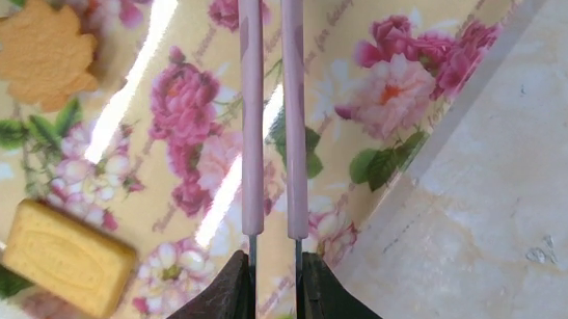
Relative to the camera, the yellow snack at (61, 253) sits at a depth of 19.5 cm.
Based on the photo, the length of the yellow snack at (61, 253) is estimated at 5.7 cm.
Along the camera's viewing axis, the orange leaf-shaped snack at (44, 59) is 17.2 cm out.
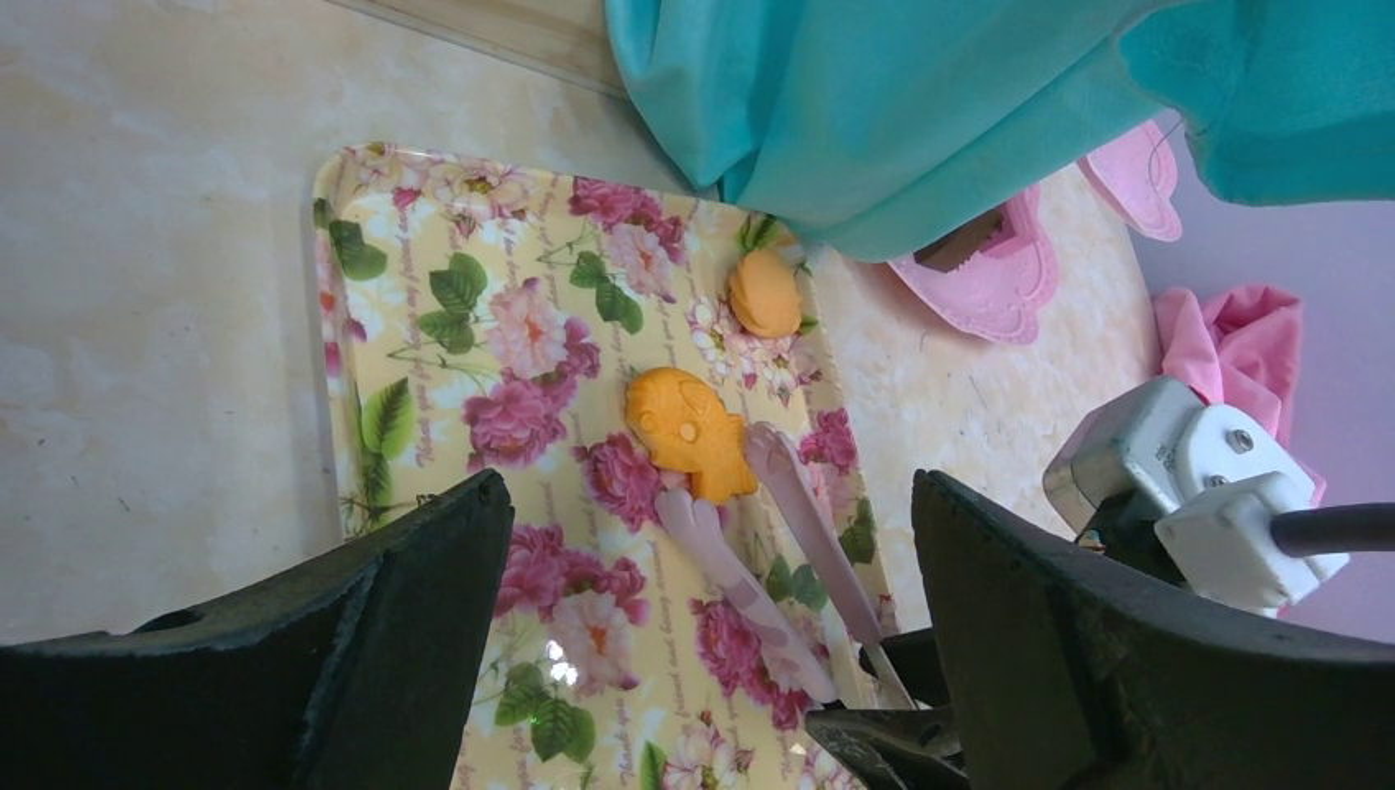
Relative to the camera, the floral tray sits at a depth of 25.4 cm.
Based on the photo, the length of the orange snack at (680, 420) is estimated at 6.5 cm.
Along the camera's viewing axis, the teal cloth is 22.6 cm out.
